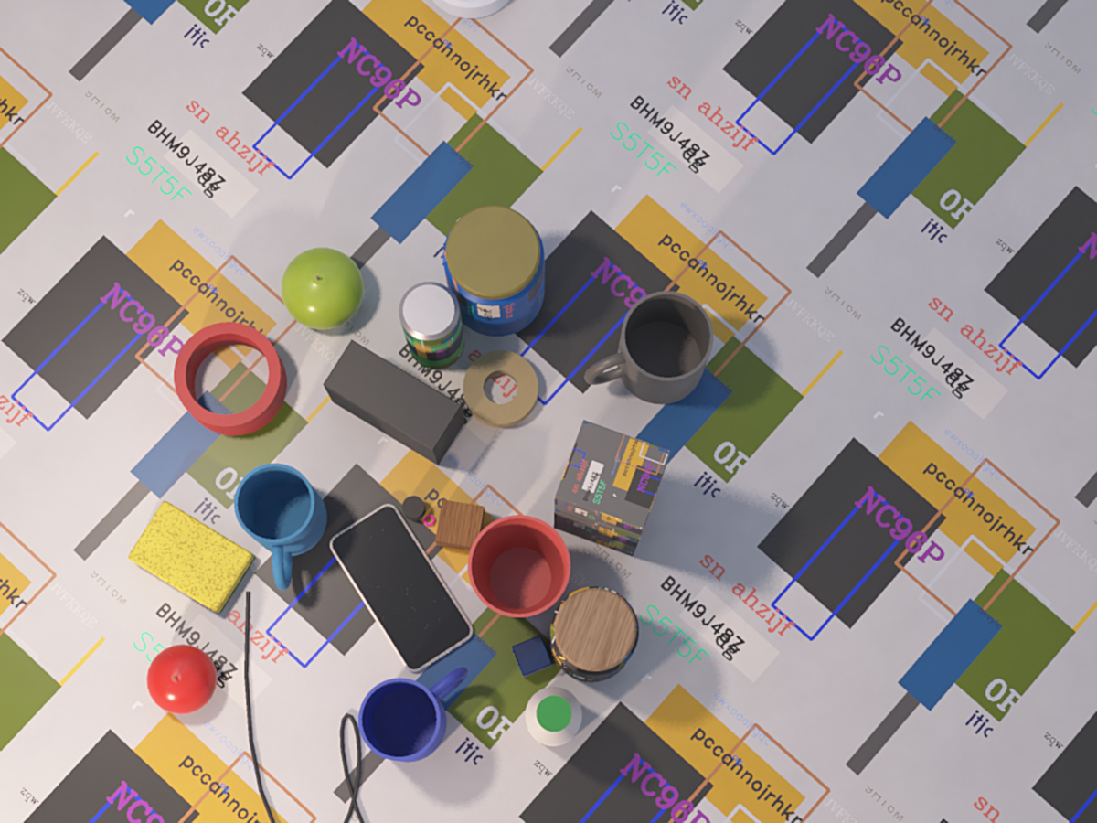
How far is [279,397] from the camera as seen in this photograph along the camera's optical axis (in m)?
1.835

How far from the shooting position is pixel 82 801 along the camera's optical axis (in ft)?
5.888

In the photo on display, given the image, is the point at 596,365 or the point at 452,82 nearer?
the point at 596,365

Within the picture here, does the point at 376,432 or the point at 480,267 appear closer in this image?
the point at 480,267

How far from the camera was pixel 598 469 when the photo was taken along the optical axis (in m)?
1.644

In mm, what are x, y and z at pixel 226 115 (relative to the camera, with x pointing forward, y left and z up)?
(1913, 309, 284)

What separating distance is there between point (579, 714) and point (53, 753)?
48.7 cm

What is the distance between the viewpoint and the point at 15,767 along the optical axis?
5.905ft

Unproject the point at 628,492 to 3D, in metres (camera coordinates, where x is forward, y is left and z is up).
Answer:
(1.641, -0.066, -0.067)

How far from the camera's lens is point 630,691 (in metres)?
1.814

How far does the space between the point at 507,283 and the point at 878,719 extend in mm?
520

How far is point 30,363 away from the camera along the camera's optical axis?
73.55 inches

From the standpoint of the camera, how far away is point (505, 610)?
1743 mm

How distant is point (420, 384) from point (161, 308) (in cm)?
27.9

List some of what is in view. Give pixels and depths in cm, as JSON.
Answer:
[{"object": "mug", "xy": [406, 717], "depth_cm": 180.5}, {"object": "cap", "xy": [413, 507], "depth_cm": 182.2}]

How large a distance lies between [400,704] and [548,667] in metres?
0.138

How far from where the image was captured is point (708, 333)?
5.810ft
